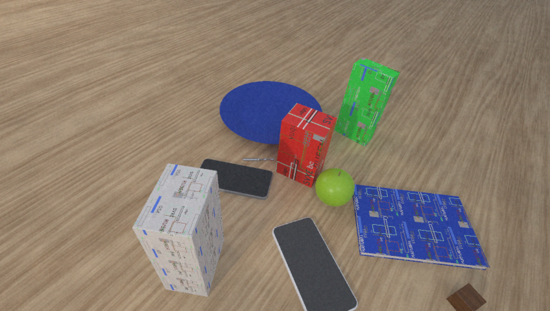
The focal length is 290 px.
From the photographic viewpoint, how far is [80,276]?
413 mm

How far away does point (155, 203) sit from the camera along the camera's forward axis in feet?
1.01

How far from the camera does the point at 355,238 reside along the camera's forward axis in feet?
1.61

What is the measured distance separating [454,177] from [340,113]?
0.27 meters

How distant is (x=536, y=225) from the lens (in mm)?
536

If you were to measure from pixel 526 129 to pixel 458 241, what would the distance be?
18.80 inches

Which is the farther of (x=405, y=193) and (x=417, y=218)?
(x=405, y=193)

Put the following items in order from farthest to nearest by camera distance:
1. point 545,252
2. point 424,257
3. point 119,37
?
point 119,37 > point 545,252 > point 424,257

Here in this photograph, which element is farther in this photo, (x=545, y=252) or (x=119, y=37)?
(x=119, y=37)

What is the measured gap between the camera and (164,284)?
396mm

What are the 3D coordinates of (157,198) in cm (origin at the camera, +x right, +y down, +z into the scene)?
(-12.8, 4.7, 31.3)

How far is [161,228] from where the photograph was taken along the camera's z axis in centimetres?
28.9

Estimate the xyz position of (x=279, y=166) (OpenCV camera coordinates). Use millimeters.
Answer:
(10, 22, 564)

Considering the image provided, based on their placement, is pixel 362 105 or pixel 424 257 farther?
pixel 362 105

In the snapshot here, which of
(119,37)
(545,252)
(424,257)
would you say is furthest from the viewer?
(119,37)

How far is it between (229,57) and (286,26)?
326 mm

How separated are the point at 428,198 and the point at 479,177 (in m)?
0.16

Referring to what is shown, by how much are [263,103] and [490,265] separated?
0.56 m

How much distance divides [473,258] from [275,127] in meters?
0.44

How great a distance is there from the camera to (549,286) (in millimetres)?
455

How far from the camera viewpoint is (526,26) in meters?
1.29

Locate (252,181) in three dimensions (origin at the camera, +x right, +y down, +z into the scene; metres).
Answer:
(-0.043, 0.050, 0.548)

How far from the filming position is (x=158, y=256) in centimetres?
32.9
